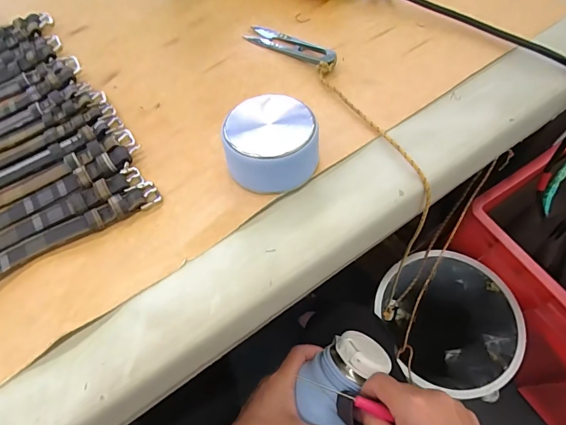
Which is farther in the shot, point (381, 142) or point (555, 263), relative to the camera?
point (555, 263)

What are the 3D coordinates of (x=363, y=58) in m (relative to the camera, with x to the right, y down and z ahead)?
(0.077, -0.146, 0.370)

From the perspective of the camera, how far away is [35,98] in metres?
0.37

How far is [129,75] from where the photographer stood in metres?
0.38

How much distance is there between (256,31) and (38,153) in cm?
23.5

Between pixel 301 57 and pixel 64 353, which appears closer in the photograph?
pixel 64 353

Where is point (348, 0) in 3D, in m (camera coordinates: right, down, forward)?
(0.070, -0.226, 0.415)

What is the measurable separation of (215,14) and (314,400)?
407 mm

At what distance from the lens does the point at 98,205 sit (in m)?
0.30

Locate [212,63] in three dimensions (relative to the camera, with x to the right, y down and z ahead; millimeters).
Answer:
(-70, -147, 386)

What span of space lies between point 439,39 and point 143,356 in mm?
376

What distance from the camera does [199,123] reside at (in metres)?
0.34

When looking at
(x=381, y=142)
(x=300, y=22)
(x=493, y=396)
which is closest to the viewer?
(x=381, y=142)

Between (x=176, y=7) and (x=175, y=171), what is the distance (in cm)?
21.7

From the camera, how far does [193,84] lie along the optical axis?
0.37m

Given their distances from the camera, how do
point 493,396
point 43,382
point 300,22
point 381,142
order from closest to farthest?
point 43,382 → point 381,142 → point 300,22 → point 493,396

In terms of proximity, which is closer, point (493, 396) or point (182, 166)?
point (182, 166)

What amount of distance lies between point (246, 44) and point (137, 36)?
0.12 m

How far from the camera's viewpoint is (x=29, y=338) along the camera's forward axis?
26.1 cm

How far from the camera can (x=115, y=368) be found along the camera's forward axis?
0.25 m

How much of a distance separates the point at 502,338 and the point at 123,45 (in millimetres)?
769

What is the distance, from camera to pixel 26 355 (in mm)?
257

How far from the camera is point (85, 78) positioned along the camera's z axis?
1.241 feet
